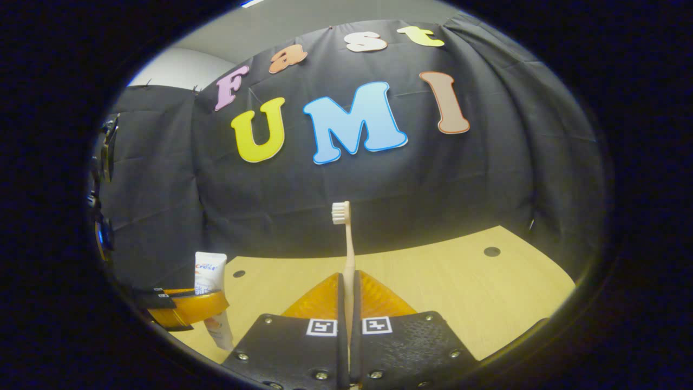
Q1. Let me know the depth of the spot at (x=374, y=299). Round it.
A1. 4 inches

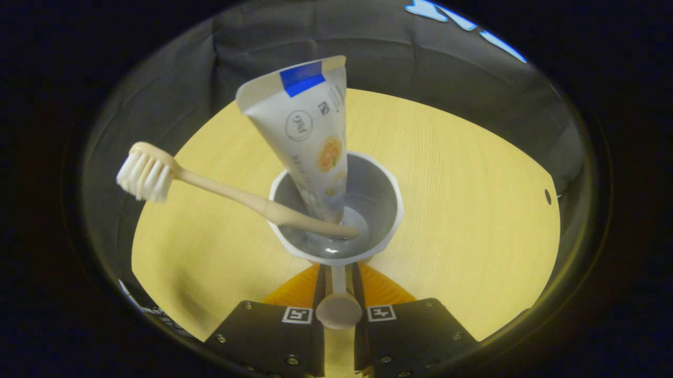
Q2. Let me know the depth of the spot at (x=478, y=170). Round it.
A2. 11 inches

